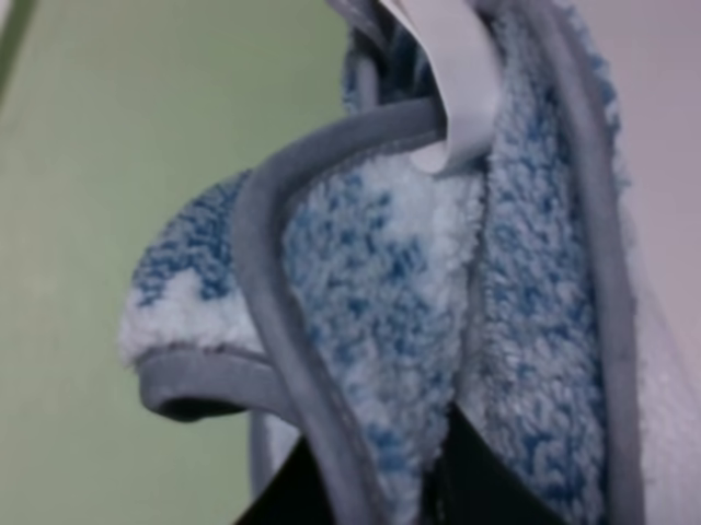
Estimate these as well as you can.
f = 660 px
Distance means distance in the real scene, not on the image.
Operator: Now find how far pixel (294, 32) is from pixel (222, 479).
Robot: 21.6 cm
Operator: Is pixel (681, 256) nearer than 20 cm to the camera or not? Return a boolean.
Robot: false
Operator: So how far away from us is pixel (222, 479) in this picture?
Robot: 28.4 cm
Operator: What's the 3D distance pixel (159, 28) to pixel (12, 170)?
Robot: 9.7 cm
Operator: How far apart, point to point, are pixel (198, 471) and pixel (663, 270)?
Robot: 24.8 cm
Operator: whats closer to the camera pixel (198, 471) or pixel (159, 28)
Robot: pixel (198, 471)
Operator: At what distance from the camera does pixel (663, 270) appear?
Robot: 34.5 cm
